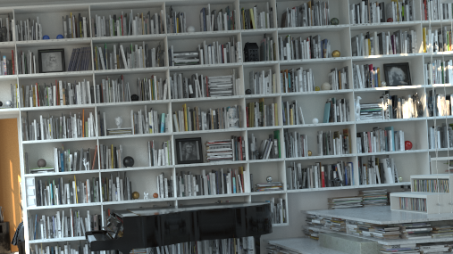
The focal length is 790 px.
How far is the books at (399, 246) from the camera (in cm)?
702.4
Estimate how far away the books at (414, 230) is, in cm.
713.9
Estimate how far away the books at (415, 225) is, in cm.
717.6
